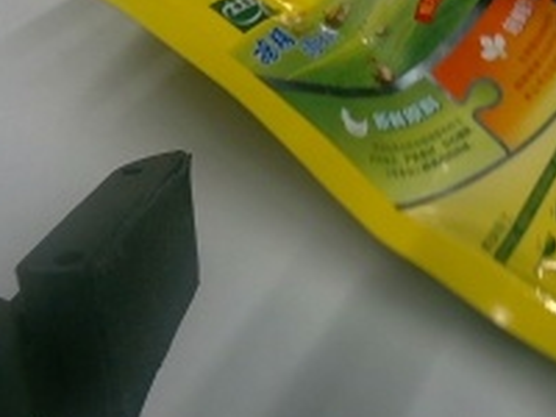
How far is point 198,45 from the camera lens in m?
0.14

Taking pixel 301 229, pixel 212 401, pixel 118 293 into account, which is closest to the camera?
pixel 118 293

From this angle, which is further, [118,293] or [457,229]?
[457,229]

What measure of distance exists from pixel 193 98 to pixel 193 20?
23mm

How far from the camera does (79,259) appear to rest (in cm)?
7.6

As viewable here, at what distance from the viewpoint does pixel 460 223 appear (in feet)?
0.44

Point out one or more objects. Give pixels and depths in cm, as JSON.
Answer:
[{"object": "pouch", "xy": [485, 87], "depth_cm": 14.9}]

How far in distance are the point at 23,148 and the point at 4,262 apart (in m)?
0.03

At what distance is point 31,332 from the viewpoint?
7.6cm

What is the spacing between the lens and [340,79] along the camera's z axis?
14.7 centimetres

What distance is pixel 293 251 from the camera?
145 millimetres

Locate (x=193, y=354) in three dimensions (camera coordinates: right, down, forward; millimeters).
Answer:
(-17, 31, 130)

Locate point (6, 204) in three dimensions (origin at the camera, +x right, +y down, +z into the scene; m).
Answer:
(-0.059, -0.001, 0.141)

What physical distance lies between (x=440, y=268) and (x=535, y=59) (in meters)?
0.06

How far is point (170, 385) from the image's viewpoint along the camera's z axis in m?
0.13

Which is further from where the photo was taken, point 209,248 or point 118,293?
point 209,248

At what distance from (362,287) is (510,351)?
0.04 m

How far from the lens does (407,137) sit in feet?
0.47
